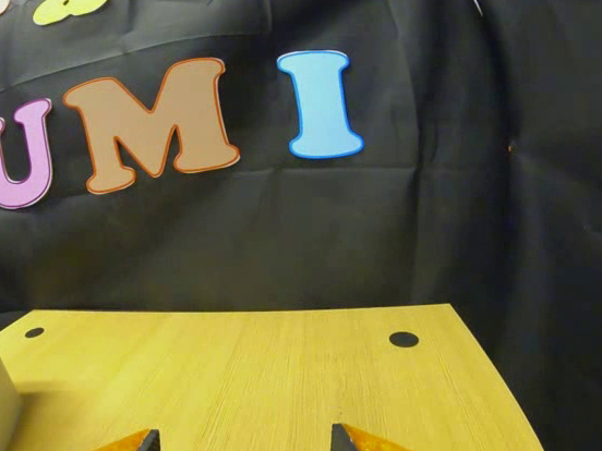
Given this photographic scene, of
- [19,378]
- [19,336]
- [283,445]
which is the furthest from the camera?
[19,336]

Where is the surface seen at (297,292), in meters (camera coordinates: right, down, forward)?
(-0.007, 0.177, 0.837)

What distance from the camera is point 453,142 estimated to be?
79.9cm

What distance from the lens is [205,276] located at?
2.683ft

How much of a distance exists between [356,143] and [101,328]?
0.735m

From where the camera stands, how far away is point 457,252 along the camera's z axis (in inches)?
33.10

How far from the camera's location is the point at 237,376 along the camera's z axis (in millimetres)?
498

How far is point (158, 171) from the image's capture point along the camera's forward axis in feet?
2.532

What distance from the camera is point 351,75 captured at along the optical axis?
77.1 cm

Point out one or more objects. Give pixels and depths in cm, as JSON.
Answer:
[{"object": "bench", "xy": [242, 374], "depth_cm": 50.2}]

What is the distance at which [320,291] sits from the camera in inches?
33.02

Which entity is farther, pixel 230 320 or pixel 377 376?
pixel 230 320

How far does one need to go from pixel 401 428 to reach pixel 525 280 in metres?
0.629

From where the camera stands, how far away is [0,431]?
26.6 cm

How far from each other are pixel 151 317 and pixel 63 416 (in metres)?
0.380

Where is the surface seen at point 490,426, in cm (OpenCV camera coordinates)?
(26.2, 26.2, 34.7)

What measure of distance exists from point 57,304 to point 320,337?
71.9 cm

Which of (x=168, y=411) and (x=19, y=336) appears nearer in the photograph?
(x=168, y=411)
